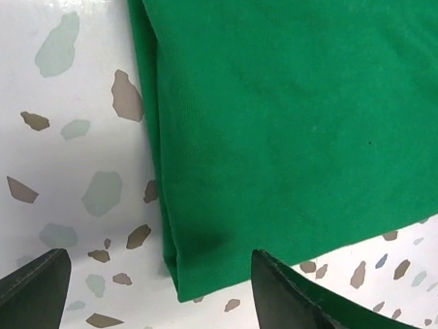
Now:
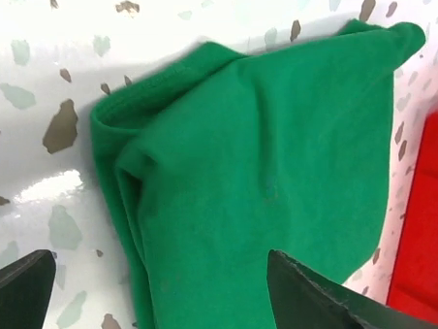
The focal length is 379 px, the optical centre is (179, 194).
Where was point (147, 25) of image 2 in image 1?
out of view
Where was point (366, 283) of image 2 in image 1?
out of view
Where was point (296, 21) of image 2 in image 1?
out of view
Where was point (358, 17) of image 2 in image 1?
out of view
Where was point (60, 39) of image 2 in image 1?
out of view
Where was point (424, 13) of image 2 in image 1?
out of view
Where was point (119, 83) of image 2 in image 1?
out of view
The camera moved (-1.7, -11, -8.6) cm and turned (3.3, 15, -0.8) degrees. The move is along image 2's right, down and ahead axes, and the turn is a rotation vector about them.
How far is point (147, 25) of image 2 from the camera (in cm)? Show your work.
In image 1: out of view, so can't triangulate
Depth by eye ~ 17.6 cm
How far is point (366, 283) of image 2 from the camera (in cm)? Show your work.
In image 1: out of view, so can't triangulate
Depth by eye ~ 41.7 cm
